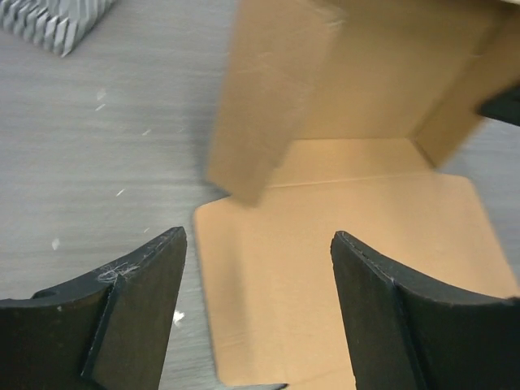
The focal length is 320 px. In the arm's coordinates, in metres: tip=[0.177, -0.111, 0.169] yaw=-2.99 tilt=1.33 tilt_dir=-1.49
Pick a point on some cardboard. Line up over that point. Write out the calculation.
Cardboard: at (340, 115)
Going straight down, the gripper lands at: (212, 287)
Error right in the picture ≈ 0.127 m
Error up in the picture ≈ 0.190 m
Picture right, in the arm's axes = (cos(yaw), sin(yaw)) = (cos(-2.99), sin(-2.99)) = (-0.989, -0.151)
Picture up, in the arm's axes = (-sin(yaw), cos(yaw)) = (0.151, -0.989)
Move = error right × picture right + error up × picture up = 0.127 × (-0.989, -0.151) + 0.190 × (0.151, -0.989) = (-0.097, -0.207) m
Goal = tip + move = (0.177, -0.111) + (-0.097, -0.207) = (0.080, -0.318) m
Length of the move = √((-0.097)² + (-0.207)²) = 0.229 m
Lined up before moving (within 0.02 m)? 0.229 ≥ 0.02, so no
